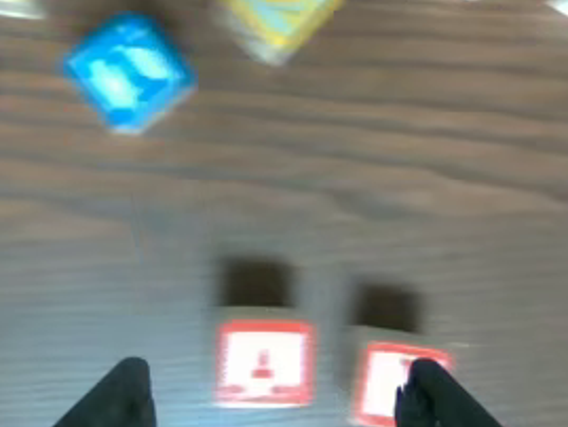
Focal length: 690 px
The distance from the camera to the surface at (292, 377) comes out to 24 centimeters.
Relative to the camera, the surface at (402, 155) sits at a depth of 28 centimeters.
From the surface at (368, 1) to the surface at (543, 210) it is 11 centimeters.
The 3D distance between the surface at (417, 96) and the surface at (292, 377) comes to 12 centimeters.
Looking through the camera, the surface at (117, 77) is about 23 centimeters away.
